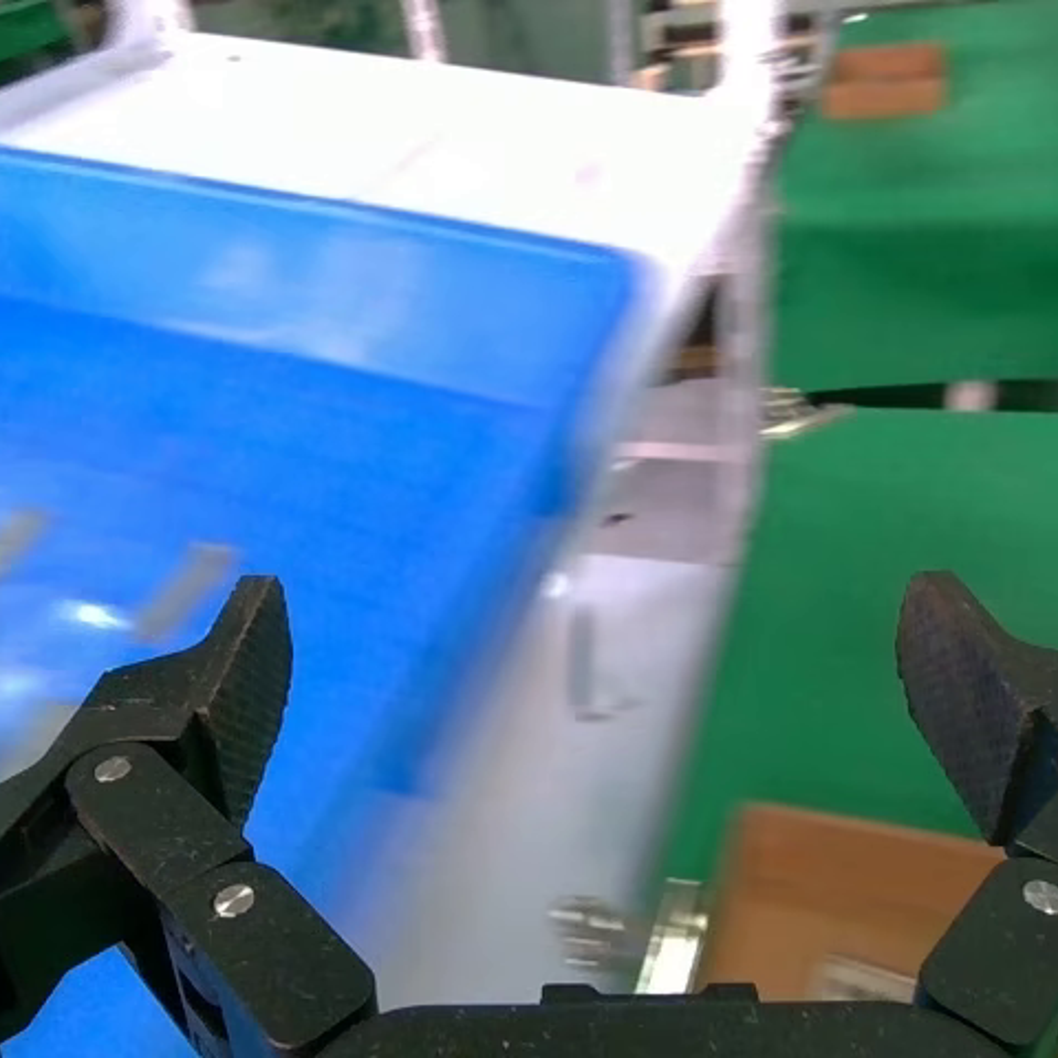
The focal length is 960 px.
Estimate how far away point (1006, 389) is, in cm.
129.7
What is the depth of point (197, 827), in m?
0.097
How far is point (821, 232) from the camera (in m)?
1.223
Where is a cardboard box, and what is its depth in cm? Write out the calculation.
Position in the image: (889, 78)
Edges: (825, 86), (944, 76)
Apparent size = √((944 - 825)² + (86 - 76)²) = 119 px
Real size ≈ 17.2 cm
Depth = focal length × real size / apparent size = 960 × 17.2 / 119 = 138.8 cm
